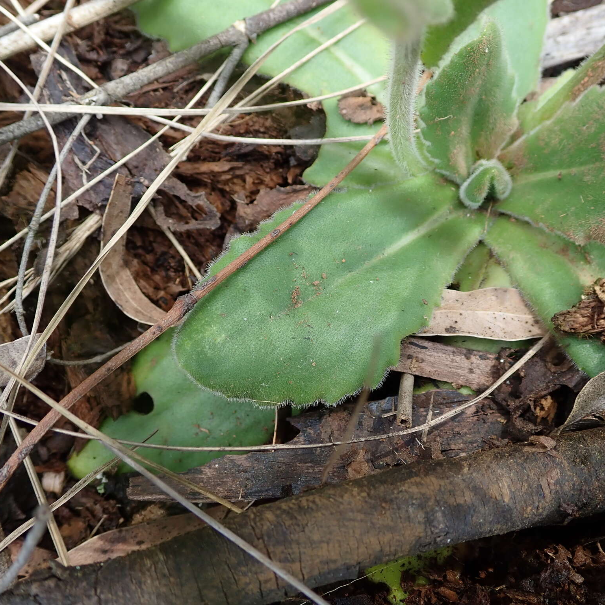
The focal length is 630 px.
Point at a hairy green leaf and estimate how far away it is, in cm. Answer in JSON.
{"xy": [329, 294], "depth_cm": 18.6}
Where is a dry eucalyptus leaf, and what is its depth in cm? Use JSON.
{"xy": [117, 264], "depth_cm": 20.2}
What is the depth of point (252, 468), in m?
0.177
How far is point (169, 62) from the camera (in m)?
0.211
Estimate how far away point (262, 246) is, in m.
0.183
